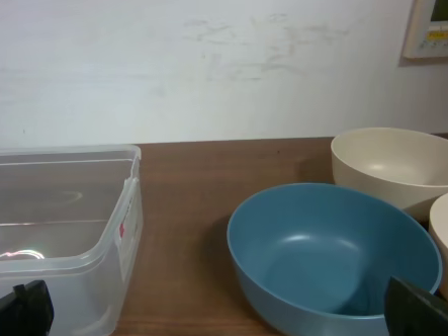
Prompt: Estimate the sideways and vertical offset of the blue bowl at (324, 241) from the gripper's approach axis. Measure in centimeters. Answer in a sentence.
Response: It's 12.1 cm to the right and 13.6 cm down in the gripper's frame.

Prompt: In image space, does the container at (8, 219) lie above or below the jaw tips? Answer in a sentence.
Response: In the picture, the container at (8, 219) is above the jaw tips.

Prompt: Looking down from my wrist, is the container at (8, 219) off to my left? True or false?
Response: True

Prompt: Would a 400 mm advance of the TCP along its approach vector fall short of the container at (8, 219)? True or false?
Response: False

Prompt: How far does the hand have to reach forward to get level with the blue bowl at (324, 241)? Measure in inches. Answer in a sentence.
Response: Along where the gripper points, the separation between its tips and the blue bowl at (324, 241) is 8.6 in.

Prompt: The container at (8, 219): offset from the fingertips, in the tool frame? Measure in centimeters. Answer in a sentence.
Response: It's 25.7 cm to the left, 14.8 cm down and 28.1 cm forward.

